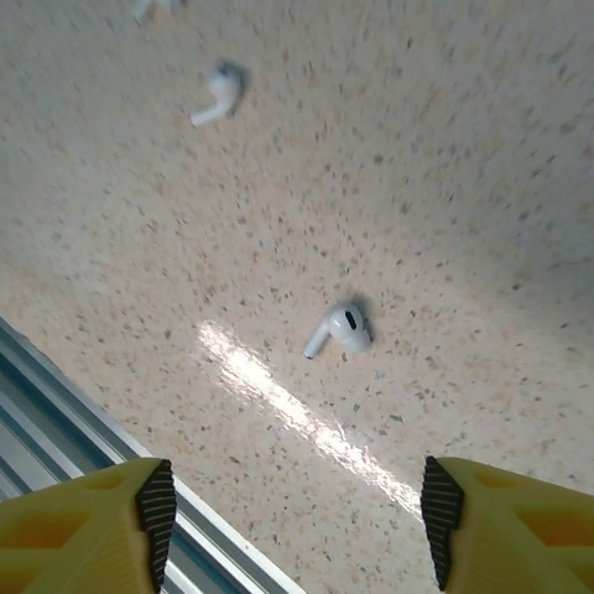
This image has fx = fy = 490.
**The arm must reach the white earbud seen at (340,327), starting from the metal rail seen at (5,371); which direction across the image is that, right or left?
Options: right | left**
right

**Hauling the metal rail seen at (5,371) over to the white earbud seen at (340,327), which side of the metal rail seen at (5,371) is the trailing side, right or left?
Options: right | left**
left

